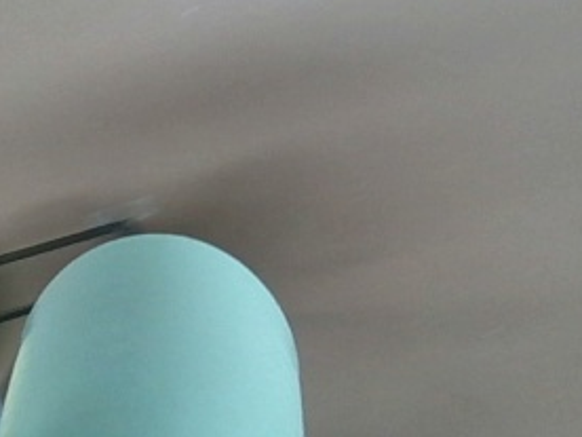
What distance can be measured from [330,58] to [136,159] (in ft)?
0.343

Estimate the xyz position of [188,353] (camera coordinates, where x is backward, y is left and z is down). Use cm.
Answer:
(-16.4, 2.1, 2.7)

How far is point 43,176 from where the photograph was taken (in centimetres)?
39.2

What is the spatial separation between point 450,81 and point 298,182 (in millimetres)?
85

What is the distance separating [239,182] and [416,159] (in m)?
0.086

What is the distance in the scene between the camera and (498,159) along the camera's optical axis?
0.403 m

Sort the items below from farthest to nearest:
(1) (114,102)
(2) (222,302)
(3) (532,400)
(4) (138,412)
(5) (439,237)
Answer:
(3) (532,400) > (5) (439,237) > (1) (114,102) > (2) (222,302) > (4) (138,412)

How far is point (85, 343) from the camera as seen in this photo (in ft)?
0.552

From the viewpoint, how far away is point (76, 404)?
5.90 inches

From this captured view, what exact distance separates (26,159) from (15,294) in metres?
0.071

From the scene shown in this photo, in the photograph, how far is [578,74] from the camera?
0.393 metres

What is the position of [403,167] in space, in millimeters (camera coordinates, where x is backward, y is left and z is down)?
(-402, -53, -25)

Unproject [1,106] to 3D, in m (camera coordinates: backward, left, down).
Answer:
(-0.381, 0.140, -0.054)

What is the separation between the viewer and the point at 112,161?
0.392 meters

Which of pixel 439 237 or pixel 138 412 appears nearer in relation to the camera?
pixel 138 412

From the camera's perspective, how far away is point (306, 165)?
0.399 meters

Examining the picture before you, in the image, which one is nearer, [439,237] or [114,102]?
[114,102]

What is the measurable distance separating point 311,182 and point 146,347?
24.5cm

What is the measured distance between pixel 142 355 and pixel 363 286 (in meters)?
0.266

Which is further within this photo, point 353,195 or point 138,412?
point 353,195

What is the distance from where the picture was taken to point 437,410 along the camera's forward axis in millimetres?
442

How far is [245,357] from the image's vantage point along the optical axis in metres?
0.173

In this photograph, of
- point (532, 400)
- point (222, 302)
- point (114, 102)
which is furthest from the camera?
point (532, 400)
